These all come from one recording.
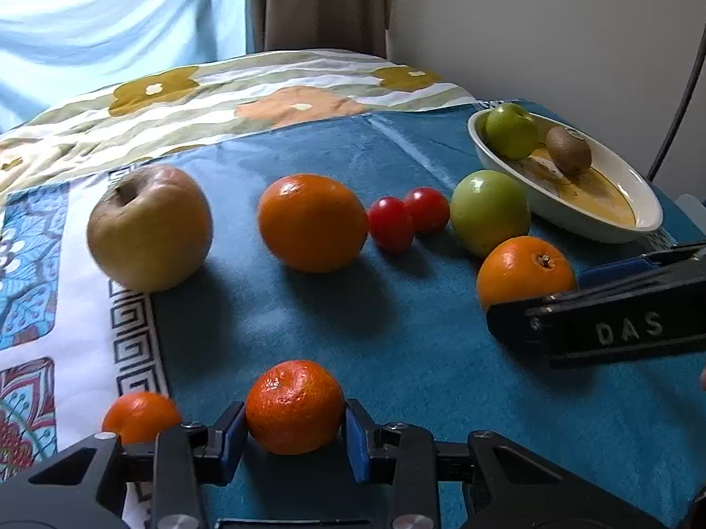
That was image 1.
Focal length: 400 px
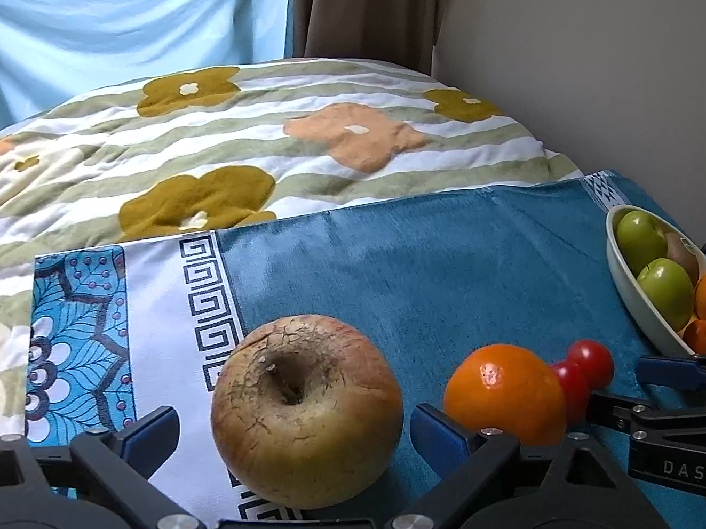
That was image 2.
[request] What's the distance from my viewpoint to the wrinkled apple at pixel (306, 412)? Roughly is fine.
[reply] 127 millimeters
